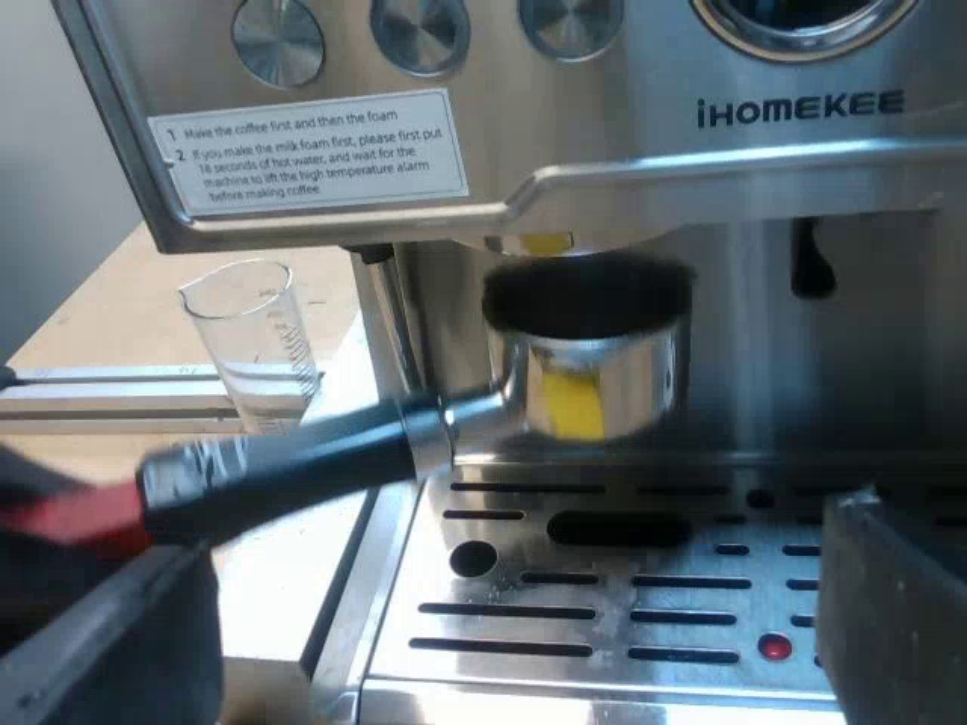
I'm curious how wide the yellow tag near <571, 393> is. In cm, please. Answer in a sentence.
The estimated width of the yellow tag near <571, 393> is 1.5 cm.
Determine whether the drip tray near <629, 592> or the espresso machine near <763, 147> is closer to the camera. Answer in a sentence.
In the comparison between the drip tray near <629, 592> and the espresso machine near <763, 147>, the closer to the camera is the espresso machine.
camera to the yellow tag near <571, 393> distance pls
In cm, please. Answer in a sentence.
From the viewpoint of this photo, the yellow tag near <571, 393> is 25.5 cm away.
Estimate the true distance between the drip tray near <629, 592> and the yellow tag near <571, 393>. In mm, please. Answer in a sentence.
distance from the drip tray near <629, 592> to the yellow tag near <571, 393> is roughly 117 mm
